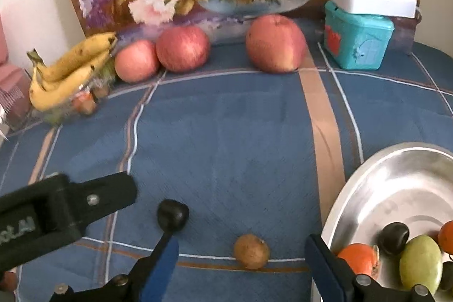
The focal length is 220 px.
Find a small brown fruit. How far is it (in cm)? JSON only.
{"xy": [251, 250], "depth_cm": 14.5}
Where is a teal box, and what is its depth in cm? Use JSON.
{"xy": [357, 40], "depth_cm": 19.8}
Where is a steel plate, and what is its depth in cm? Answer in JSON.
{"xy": [418, 185], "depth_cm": 16.0}
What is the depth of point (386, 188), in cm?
16.2
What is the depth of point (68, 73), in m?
0.250
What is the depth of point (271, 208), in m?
0.176
